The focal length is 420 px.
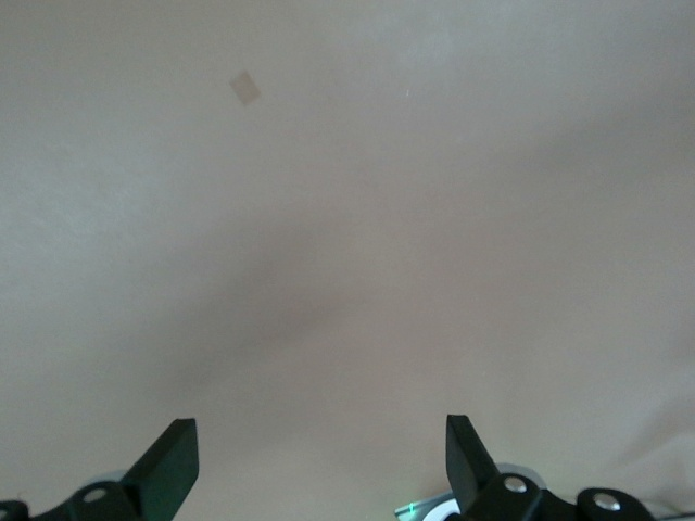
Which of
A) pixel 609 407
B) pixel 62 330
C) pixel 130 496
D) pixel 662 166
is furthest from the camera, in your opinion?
pixel 609 407

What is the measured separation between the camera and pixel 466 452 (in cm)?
12.2

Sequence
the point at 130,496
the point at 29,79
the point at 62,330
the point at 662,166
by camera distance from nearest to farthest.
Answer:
the point at 130,496, the point at 29,79, the point at 662,166, the point at 62,330

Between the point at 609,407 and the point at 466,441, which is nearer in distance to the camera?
the point at 466,441

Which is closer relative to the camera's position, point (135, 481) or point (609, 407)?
point (135, 481)

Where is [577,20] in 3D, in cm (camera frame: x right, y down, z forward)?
(24.1, -26.1, 44.3)

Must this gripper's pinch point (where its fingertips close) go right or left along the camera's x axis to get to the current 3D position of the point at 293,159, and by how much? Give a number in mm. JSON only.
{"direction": "left", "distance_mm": 55}

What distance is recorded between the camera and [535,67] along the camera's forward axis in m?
0.458

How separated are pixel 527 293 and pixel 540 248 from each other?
0.063m

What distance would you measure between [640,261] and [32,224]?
29.81 inches

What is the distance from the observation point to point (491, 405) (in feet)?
1.986

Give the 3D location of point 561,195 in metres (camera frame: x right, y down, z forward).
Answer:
(0.255, -0.084, 0.506)

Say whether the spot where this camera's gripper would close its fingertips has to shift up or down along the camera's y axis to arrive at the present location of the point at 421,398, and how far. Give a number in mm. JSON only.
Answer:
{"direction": "down", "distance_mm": 128}

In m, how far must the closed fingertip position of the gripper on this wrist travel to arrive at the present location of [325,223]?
0.364

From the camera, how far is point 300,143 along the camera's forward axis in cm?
47.9

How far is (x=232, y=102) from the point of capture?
0.462 metres

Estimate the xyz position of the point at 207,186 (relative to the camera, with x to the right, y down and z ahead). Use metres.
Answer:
(-0.167, -0.093, 0.492)

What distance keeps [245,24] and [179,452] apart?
43.8cm

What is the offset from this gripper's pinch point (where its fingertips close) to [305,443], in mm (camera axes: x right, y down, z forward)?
(-56, 201, 455)

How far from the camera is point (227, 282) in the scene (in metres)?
0.532

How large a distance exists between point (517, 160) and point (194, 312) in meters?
0.441

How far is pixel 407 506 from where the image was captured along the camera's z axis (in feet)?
2.187

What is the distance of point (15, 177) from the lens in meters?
0.482

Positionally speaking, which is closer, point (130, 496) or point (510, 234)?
point (130, 496)

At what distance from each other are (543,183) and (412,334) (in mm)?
250

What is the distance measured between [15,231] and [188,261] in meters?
0.206

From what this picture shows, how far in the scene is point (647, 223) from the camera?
52.0 cm
